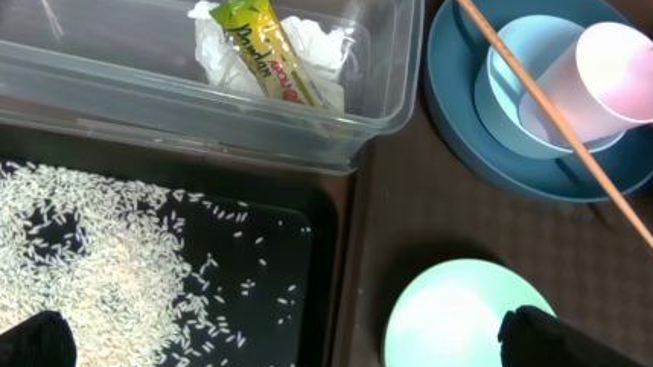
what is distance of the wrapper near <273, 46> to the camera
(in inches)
13.6 inches
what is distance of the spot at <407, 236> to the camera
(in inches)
14.8 inches
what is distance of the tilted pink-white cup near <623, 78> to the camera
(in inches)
14.6 inches
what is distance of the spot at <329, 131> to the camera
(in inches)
12.0 inches
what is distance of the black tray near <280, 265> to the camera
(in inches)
13.7 inches
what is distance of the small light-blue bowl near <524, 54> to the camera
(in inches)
15.7 inches
